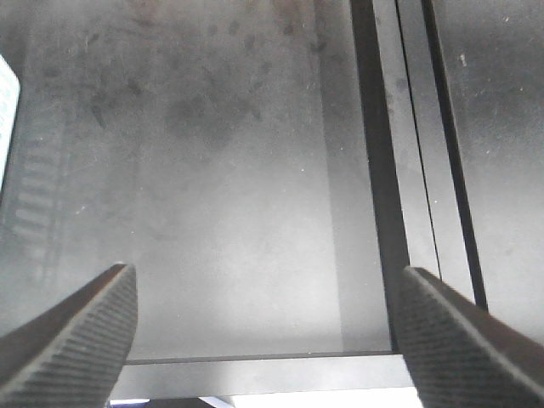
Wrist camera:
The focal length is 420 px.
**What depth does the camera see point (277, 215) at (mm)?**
439mm.

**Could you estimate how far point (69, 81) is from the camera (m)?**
0.47m.

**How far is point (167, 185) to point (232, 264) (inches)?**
4in.

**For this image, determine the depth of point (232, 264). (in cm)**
42cm.

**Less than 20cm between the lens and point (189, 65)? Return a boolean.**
False

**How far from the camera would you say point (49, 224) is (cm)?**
42cm.

